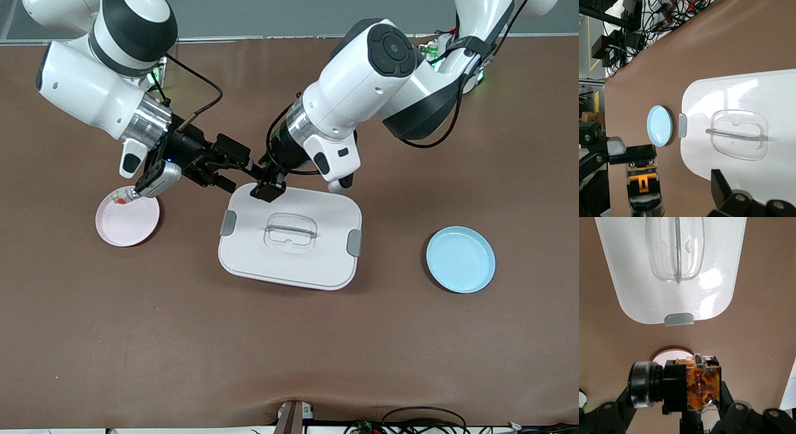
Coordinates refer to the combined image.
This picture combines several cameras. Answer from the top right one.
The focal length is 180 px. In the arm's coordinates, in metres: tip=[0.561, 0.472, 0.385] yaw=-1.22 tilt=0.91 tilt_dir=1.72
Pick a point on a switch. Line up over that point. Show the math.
Switch: pixel (641, 177)
Spot straight below the gripper: (765, 144)
Error right in the picture ≈ -0.043 m
Error up in the picture ≈ -0.018 m
Picture right, in the arm's axes = (cos(yaw), sin(yaw)) = (cos(-1.22), sin(-1.22)) = (0.344, -0.939)
Picture up, in the arm's axes = (-sin(yaw), cos(yaw)) = (0.939, 0.344)
Move = error right × picture right + error up × picture up = -0.043 × (0.344, -0.939) + (-0.018) × (0.939, 0.344) = (-0.032, 0.034) m
Goal = tip + move = (0.561, 0.472) + (-0.032, 0.034) = (0.529, 0.506) m
Length of the move = √((-0.032)² + 0.034²) = 0.047 m
Already lined up (within 0.02 m)? 0.047 ≥ 0.02, so no
